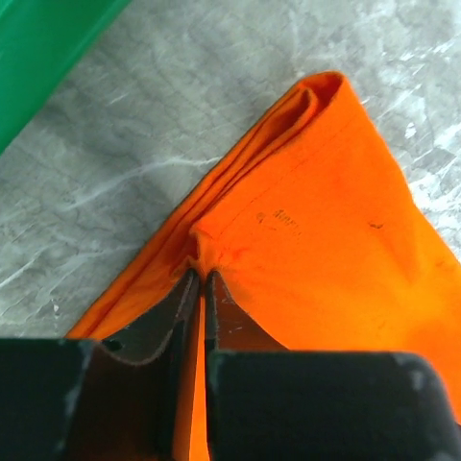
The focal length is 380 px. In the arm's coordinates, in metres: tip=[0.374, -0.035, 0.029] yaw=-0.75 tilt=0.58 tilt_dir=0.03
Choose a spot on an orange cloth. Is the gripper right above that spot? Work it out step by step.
Orange cloth: at (317, 237)
Spot straight below the gripper: (194, 264)
Offset right in the image ≈ 0.062 m
Offset up in the image ≈ -0.001 m
Image right, in the arm's axes = (cos(yaw), sin(yaw)) = (cos(-0.75), sin(-0.75)) = (0.732, -0.682)
Image up, in the arm's axes = (-sin(yaw), cos(yaw)) = (0.682, 0.732)
Move = offset right × image right + offset up × image up = 0.062 × (0.732, -0.682) + (-0.001) × (0.682, 0.732) = (0.045, -0.043) m
Goal = tip + move = (0.374, -0.035) + (0.045, -0.043) = (0.419, -0.078) m
Distance to move = √(0.045² + (-0.043)²) = 0.062 m
Lined up (within 0.02 m)? 0.062 ≥ 0.02, so no
